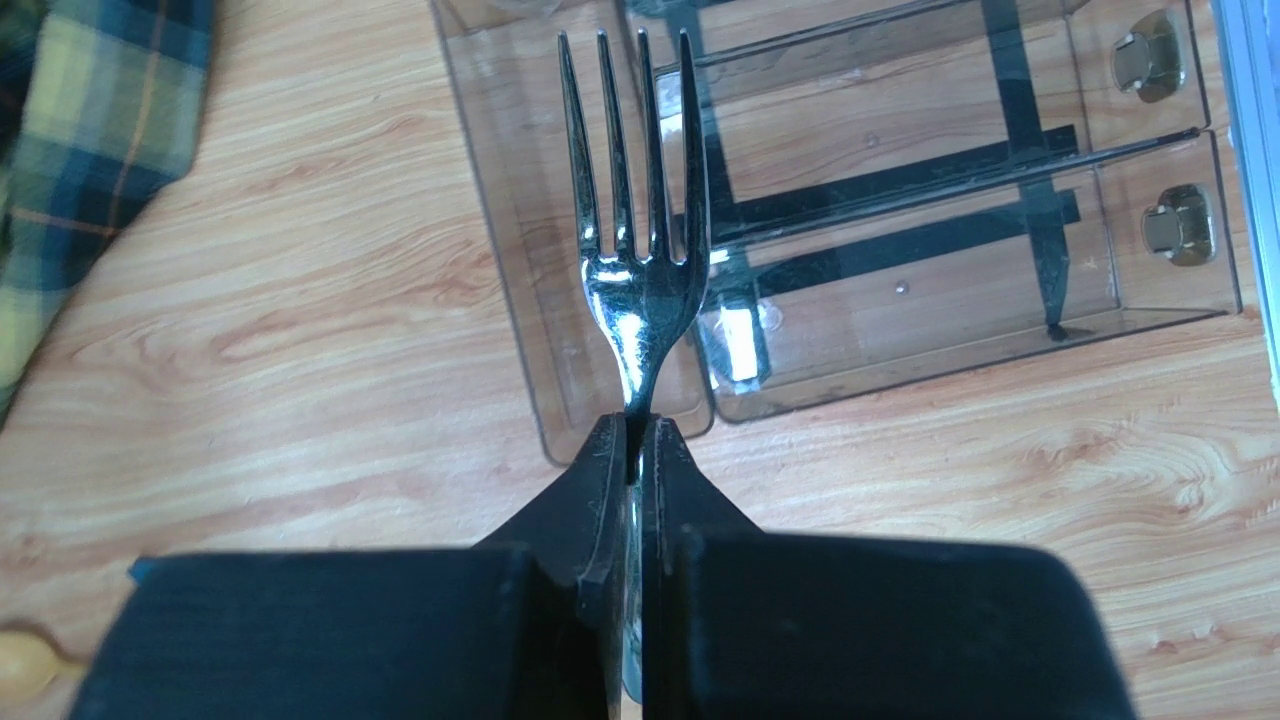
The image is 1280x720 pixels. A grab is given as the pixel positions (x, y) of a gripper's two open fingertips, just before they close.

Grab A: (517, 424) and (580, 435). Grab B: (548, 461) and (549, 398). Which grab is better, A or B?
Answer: A

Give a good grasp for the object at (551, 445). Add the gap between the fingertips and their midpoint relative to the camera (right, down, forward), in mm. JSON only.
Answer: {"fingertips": [[520, 424], [566, 411]], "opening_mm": 26, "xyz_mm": [-47, 33, 348]}

